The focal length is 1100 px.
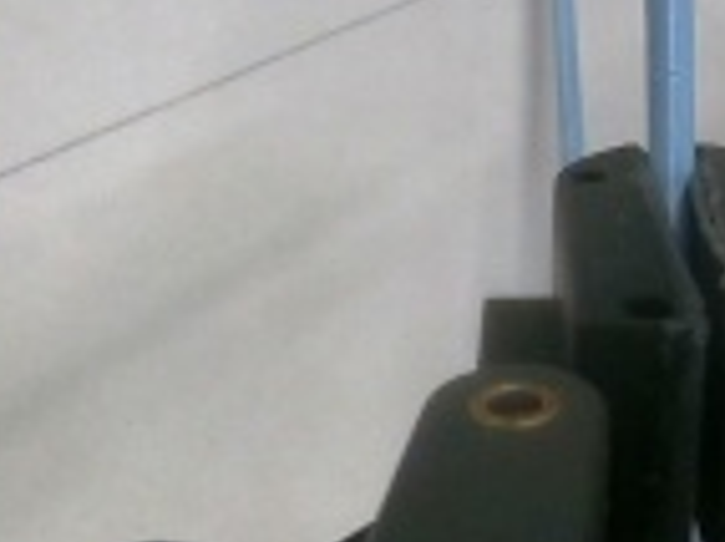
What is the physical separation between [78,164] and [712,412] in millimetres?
109

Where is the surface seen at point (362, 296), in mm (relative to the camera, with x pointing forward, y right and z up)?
(175, 1, -4)

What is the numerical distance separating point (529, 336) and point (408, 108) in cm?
10.3

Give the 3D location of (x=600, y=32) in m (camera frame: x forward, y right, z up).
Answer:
(0.223, 0.049, 0.049)

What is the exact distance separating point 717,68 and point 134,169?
0.127 meters

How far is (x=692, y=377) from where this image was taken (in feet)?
0.279

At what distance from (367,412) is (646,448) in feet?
0.271

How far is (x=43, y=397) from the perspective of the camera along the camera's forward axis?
152mm

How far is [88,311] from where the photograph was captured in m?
0.160

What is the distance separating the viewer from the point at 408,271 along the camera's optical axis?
180 mm

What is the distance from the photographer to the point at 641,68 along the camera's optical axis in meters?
0.223

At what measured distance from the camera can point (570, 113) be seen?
0.208 m

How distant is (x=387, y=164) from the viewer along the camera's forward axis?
0.618 feet

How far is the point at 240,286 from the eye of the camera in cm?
16.9

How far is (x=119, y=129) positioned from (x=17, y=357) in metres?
0.039

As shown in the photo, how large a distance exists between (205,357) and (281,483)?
2.1 cm

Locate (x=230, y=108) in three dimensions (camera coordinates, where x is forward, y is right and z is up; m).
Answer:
(0.183, -0.020, 0.025)

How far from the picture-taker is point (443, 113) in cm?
19.8

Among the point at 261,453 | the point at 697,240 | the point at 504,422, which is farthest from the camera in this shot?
the point at 261,453

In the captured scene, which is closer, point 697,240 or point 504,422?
point 504,422

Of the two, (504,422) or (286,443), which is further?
(286,443)

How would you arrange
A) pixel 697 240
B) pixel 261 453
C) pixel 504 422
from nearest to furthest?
pixel 504 422 → pixel 697 240 → pixel 261 453
